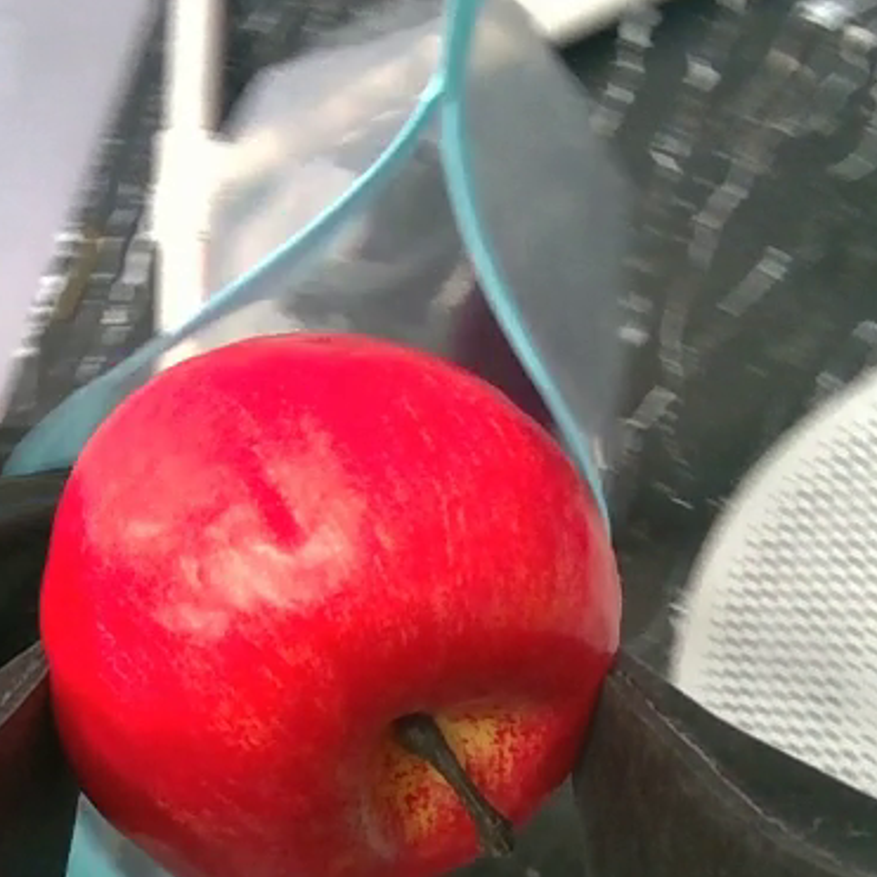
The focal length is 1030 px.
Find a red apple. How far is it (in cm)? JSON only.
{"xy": [332, 587], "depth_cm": 10.4}
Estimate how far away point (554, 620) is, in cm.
11.4
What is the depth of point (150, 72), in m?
0.657
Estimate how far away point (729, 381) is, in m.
0.369
